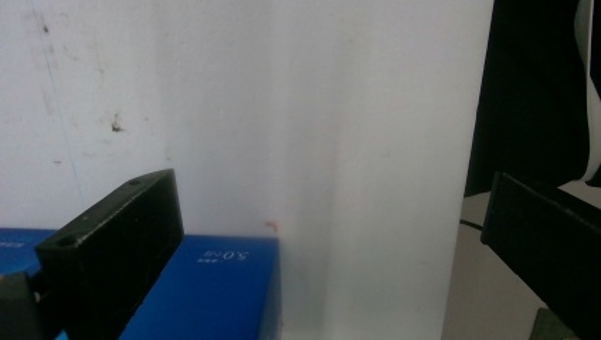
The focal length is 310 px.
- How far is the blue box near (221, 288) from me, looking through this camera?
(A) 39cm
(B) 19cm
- (B) 19cm
